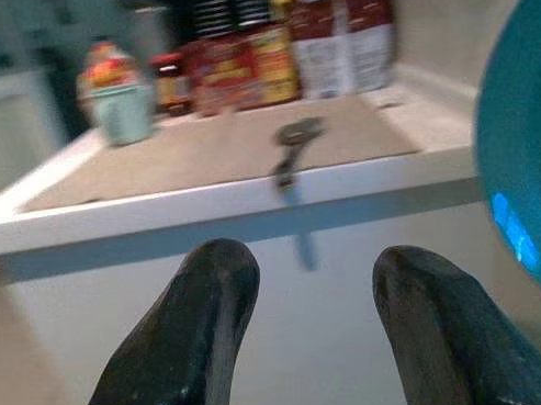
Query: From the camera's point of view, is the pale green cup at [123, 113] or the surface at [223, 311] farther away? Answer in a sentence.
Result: The pale green cup at [123, 113] is further away.
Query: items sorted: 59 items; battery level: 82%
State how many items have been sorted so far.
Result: 59 items
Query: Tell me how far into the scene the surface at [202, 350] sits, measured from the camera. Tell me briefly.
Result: 6.3 cm.
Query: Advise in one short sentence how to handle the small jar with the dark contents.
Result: Grip it gently around its sides and keep it upright.
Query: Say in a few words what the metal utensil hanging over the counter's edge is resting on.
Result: A brown mat
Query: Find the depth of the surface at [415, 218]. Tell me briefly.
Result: 44.9 cm from the camera.
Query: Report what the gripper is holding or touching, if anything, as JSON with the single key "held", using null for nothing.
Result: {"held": null}
